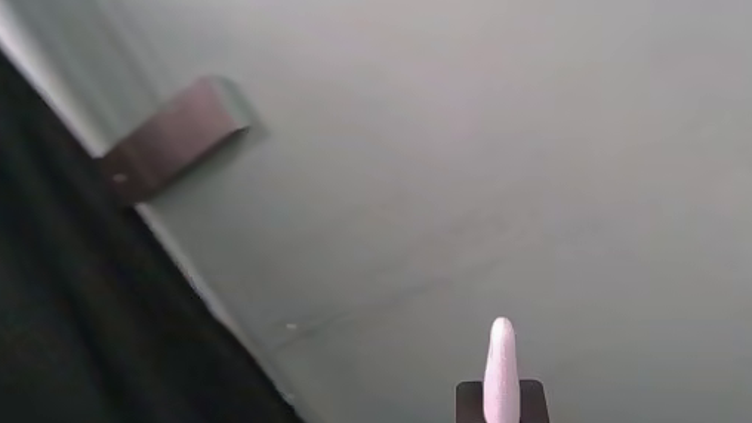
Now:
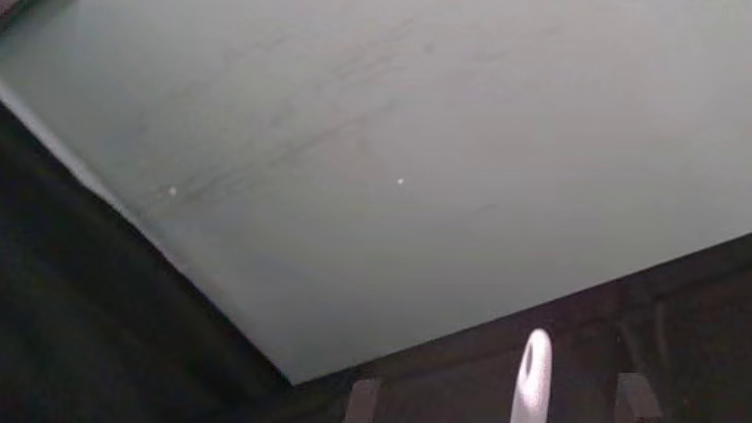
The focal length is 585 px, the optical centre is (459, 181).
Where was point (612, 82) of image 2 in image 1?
[713, 249]
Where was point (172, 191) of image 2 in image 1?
[291, 327]
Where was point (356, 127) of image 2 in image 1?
[465, 279]
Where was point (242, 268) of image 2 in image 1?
[345, 404]
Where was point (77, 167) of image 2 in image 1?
[212, 301]
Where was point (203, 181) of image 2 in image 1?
[320, 319]
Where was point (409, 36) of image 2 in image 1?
[519, 201]
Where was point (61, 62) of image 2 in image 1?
[213, 210]
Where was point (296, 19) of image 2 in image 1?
[419, 183]
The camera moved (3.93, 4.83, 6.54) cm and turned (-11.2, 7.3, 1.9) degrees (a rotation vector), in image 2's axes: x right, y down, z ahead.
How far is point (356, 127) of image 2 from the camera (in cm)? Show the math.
Match in image 1: (465, 279)
Lens distortion: small
Without the rotation = (465, 279) rotated by (11.2, -7.3, -1.9) degrees = (392, 165)
Disparity in y = 165 - 127 = 38 px
Pixels from centre = 165 - 181 = -16 px
Depth = (focal length · move down - pixels from centre · move ahead) / disparity = (585 · 4.83 - (-16) · 6.54) / 38 = (2825.55 - (-104.64)) / 38 = 2930.19 / 38 = 77.1 cm
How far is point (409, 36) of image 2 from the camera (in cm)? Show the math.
Match in image 1: (519, 201)
Lens distortion: small
Without the rotation = (519, 201) rotated by (11.2, -7.3, -1.9) degrees = (443, 85)
Disparity in y = 85 - 36 = 49 px
Pixels from centre = 85 - 181 = -96 px
Depth = (focal length · move down - pixels from centre · move ahead) / disparity = (585 · 4.83 - (-96) · 6.54) / 49 = (2825.55 - (-627.84)) / 49 = 3453.39 / 49 = 70.5 cm
